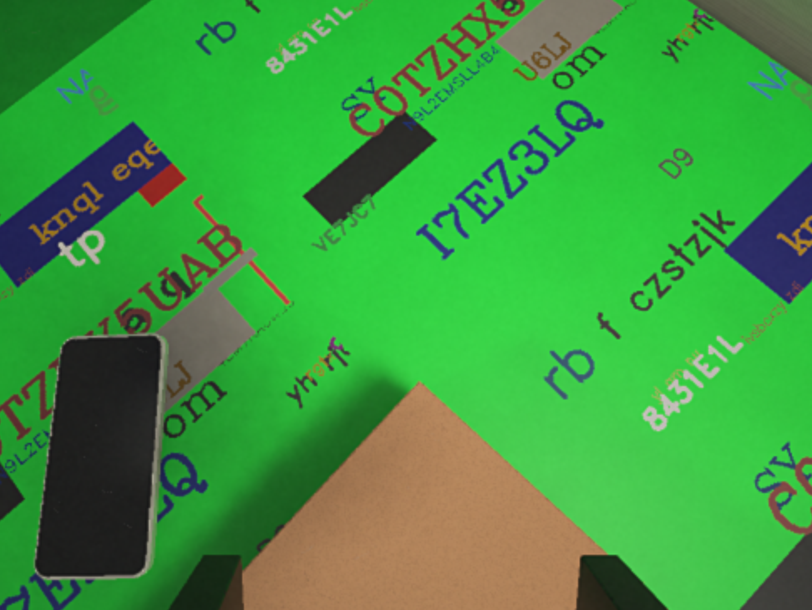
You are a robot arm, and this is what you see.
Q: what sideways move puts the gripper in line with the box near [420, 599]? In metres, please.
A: My estimate is 0.017 metres to the right.
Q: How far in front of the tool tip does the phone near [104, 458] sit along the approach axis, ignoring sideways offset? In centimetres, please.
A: About 21.0 centimetres, forward only.
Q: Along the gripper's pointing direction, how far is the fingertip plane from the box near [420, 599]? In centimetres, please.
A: Something like 11.6 centimetres.
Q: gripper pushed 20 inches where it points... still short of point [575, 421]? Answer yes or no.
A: No
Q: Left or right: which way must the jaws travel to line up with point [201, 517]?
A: Left for point [201, 517].
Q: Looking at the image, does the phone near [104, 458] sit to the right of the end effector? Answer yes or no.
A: No
